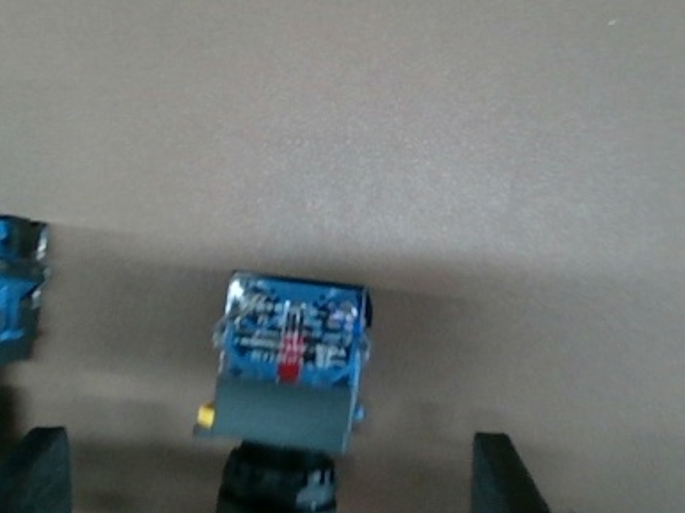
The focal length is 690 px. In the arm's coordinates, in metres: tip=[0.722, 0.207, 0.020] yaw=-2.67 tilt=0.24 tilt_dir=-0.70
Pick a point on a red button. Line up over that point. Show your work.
Red button: pixel (279, 481)
Spot straight below the gripper: (277, 449)
Error right in the image ≈ 0.000 m
Error up in the image ≈ -0.007 m
Image right, in the arm's axes = (cos(yaw), sin(yaw)) = (cos(-2.67), sin(-2.67)) = (-0.891, -0.454)
Image up, in the arm's axes = (-sin(yaw), cos(yaw)) = (0.454, -0.891)
Move = error right × image right + error up × image up = 0.000 × (-0.891, -0.454) + (-0.007) × (0.454, -0.891) = (-0.003, 0.006) m
New position = tip + move = (0.722, 0.207) + (-0.003, 0.006) = (0.719, 0.213) m
Distance to move = √((-0.003)² + 0.006²) = 0.007 m
Lined up already (within 0.02 m)? 0.007 < 0.02, so yes
